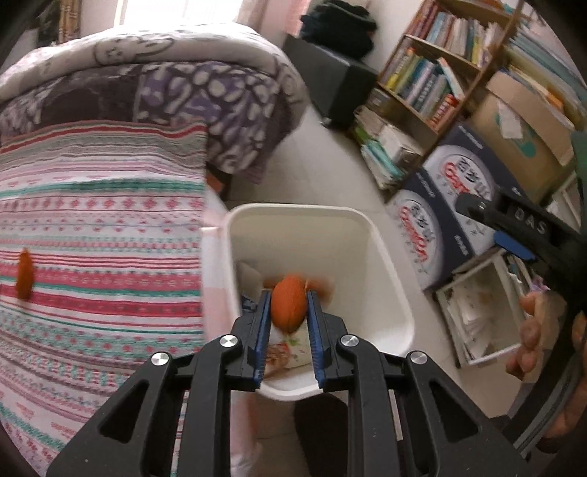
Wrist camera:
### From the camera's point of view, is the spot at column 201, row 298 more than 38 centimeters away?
No.

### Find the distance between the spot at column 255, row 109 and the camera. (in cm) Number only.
36.4

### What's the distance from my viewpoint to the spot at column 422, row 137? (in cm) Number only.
84.4

